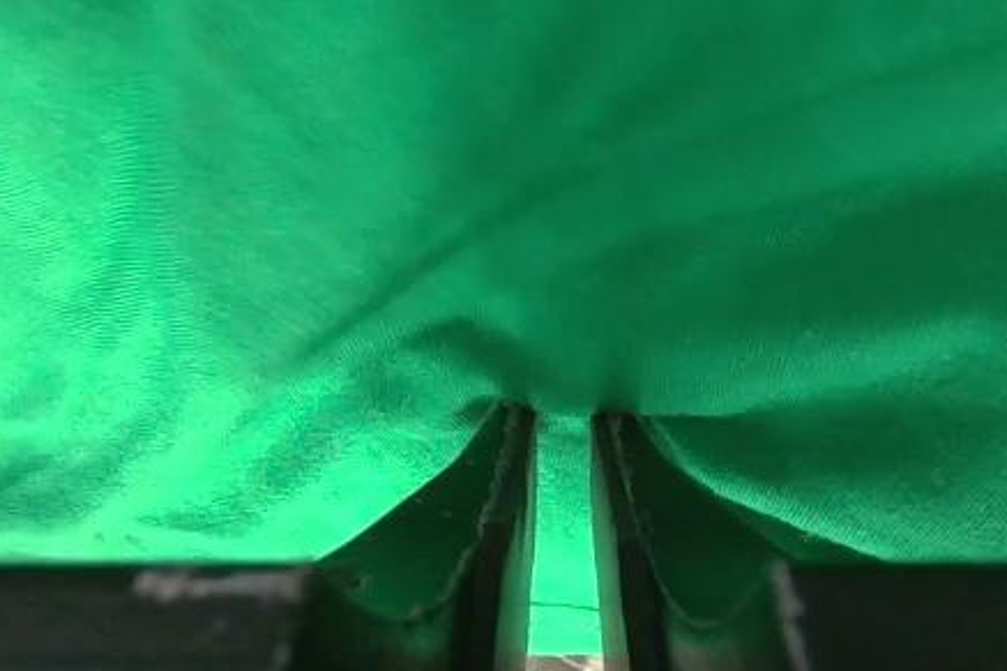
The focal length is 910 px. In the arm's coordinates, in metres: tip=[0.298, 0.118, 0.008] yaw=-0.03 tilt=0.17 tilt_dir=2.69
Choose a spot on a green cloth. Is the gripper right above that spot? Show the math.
Green cloth: pixel (809, 97)
Going straight down, the gripper lands at: (560, 411)
Gap right in the image ≈ 0.030 m
Gap up in the image ≈ 0.060 m
Image right, in the arm's axes = (cos(yaw), sin(yaw)) = (cos(-0.03), sin(-0.03)) = (1.000, -0.030)
Image up, in the arm's axes = (-sin(yaw), cos(yaw)) = (0.030, 1.000)
Move = gap right × image right + gap up × image up = 0.030 × (1.000, -0.030) + 0.060 × (0.030, 1.000) = (0.032, 0.059) m
Target = tip + move = (0.298, 0.118) + (0.032, 0.059) = (0.330, 0.177) m
Distance to move = √(0.032² + 0.059²) = 0.067 m
Lined up (within 0.02 m)? 0.067 ≥ 0.02, so no
